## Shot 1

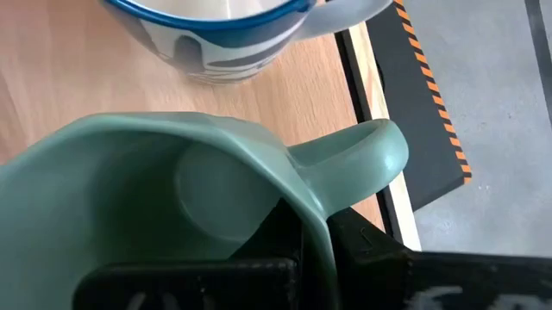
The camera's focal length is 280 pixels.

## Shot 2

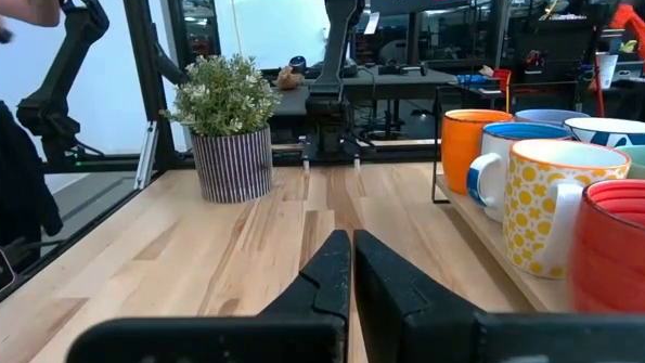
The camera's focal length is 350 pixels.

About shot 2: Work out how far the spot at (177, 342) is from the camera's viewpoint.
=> Roughly 1.4 inches.
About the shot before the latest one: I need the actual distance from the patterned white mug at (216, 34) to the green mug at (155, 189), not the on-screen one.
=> I'd say 3.1 inches.
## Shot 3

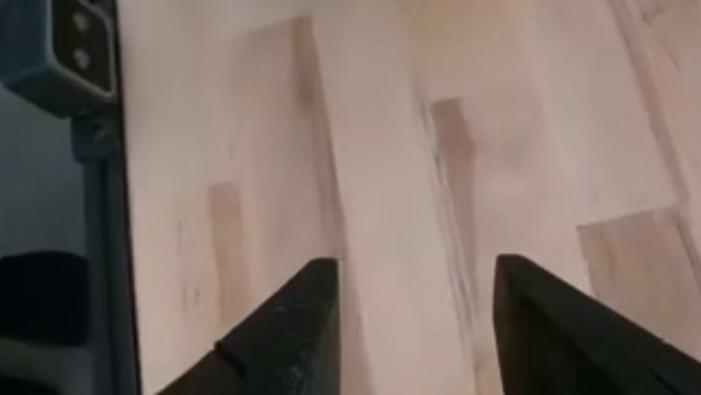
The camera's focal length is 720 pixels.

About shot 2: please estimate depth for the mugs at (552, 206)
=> It's about 10.8 inches away.
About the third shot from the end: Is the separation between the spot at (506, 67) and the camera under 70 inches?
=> yes
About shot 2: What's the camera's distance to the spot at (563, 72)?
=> 83.2 inches or so.
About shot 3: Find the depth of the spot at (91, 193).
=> Approximately 12.8 inches.
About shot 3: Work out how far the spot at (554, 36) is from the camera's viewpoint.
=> About 11.6 inches from the camera.
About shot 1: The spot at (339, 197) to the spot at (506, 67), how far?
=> It's about 57.4 inches.
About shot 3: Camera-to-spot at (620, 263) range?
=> I'd say 10.5 inches.
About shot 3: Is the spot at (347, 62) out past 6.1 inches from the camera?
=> yes
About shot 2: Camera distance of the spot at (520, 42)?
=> I'd estimate 81.3 inches.
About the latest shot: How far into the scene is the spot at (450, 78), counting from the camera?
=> That's 11.8 inches.
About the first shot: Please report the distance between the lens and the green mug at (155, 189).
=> The camera is 4.9 inches from the green mug at (155, 189).
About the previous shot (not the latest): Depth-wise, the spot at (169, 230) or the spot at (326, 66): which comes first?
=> The closer one is the spot at (169, 230).
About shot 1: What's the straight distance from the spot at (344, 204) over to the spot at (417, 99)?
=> About 45.4 inches.
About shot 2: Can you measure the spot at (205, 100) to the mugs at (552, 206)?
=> ~17.4 inches
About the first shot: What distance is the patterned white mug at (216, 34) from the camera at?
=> Looks like 3.0 inches.
